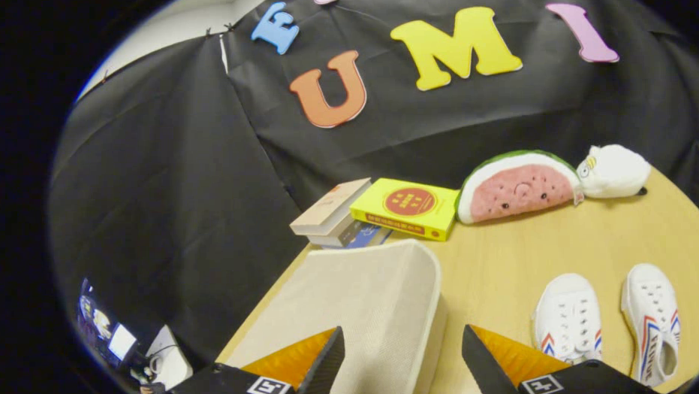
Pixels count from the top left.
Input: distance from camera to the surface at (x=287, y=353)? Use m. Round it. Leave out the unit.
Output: 0.10
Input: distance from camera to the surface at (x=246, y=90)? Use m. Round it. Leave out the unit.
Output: 0.99
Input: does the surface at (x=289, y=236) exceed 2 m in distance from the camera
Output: nope
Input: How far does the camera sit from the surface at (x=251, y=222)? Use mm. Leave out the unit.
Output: 1011
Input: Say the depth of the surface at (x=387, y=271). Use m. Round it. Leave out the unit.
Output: 0.25
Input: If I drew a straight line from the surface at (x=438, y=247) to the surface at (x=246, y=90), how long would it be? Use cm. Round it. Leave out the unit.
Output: 113
